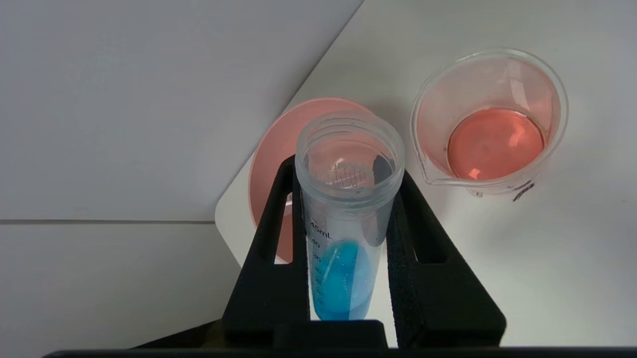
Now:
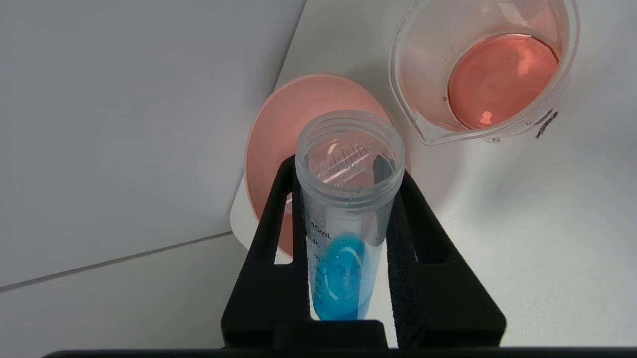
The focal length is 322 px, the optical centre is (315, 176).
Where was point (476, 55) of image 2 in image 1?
[478, 120]
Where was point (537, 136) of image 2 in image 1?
[514, 200]
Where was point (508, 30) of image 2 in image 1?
[510, 106]
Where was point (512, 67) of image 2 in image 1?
[505, 138]
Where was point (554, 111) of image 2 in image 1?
[531, 182]
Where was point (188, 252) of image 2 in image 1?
[167, 232]
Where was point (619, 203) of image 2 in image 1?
[567, 271]
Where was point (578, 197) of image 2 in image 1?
[536, 259]
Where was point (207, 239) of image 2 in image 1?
[188, 223]
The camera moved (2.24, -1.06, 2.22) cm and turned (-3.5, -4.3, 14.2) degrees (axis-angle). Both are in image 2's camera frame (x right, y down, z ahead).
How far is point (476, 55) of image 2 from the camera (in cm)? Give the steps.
Same point in image 1: (478, 120)
Lens distortion: small
With the camera's turn undone = (478, 120) rotated by (3.5, 4.3, -14.2) degrees = (490, 53)
Parallax in x = 490 - 476 = 14 px
Pixels from centre = 490 - 315 = 175 px
Depth = (focal length * move right - pixels from centre * move ahead) / parallax = (322 * 2.24 - 175 * 2.22) / 14 = (721.28 - 388.5) / 14 = 332.78 / 14 = 23.8 cm
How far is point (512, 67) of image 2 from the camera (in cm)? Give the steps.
Same point in image 1: (505, 138)
Lens distortion: small
With the camera's turn undone = (505, 138) rotated by (3.5, 4.3, -14.2) degrees = (523, 64)
Parallax in x = 523 - 512 = 11 px
Pixels from centre = 523 - 315 = 208 px
Depth = (focal length * move right - pixels from centre * move ahead) / parallax = (322 * 2.24 - 208 * 2.22) / 11 = (721.28 - 461.76) / 11 = 259.52 / 11 = 23.6 cm
